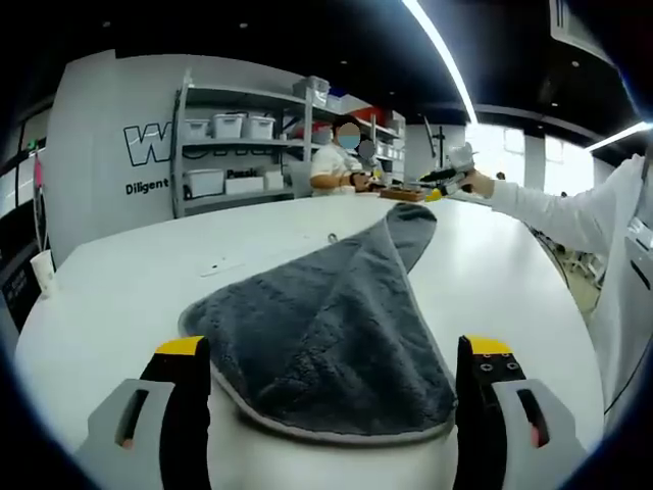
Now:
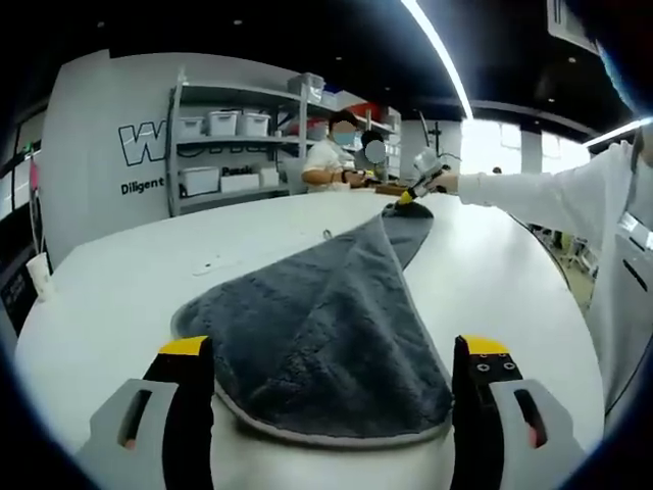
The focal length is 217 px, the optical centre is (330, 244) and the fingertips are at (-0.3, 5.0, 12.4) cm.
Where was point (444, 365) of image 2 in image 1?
[447, 366]
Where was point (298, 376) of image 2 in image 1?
[306, 375]
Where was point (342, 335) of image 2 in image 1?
[347, 336]
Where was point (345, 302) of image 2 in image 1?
[351, 304]
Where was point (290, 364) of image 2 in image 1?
[298, 363]
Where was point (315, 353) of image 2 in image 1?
[323, 353]
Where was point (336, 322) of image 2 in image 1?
[342, 323]
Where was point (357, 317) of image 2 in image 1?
[363, 319]
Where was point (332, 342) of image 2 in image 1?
[339, 343]
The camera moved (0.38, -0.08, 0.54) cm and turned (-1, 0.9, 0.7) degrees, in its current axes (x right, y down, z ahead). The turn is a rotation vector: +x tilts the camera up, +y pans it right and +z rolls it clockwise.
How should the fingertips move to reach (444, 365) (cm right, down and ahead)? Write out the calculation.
Match in image 1: (447, 366)
Lens distortion: too large to triangulate
Depth ≈ 14.6 cm
Right of the camera ≈ 9.7 cm
Down from the camera ≈ 10.3 cm
From the fingertips = (right, down, depth) - fingertips = (9.7, 10.3, 14.6) - (-0.3, 5.0, 12.4) = (10.0, 5.3, 2.2) cm
Between the fingers? no
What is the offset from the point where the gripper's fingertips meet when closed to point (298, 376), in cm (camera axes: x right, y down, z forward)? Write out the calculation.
Match in image 1: (306, 375)
Lens distortion: too large to triangulate
Depth ≈ 13.3 cm
Right of the camera ≈ -2.3 cm
Down from the camera ≈ 9.4 cm
From the fingertips = (right, down, depth) - fingertips = (-2.3, 9.4, 13.3) - (-0.3, 5.0, 12.4) = (-2.0, 4.4, 0.9) cm
Between the fingers? no
